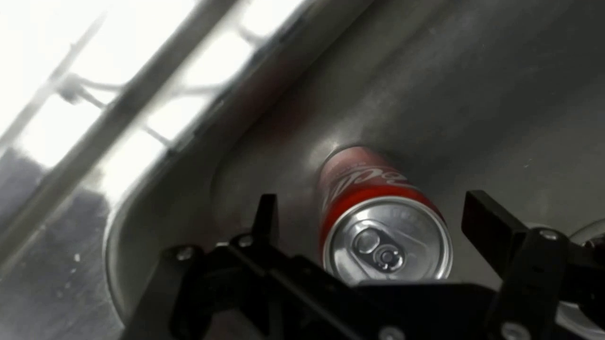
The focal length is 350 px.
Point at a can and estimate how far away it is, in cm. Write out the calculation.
Location: (385, 241)
Endpoints: (321, 218), (438, 209)
Size in pixels = √((438 - 321)² + (218 - 209)²) = 117 px
Real size ≈ 5.0 cm
Distance = focal length · real size / size in pixels = 350 · 5.0 / 117 = 15.0 cm
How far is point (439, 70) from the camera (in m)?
0.227
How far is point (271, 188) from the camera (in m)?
0.247
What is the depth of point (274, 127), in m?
0.237
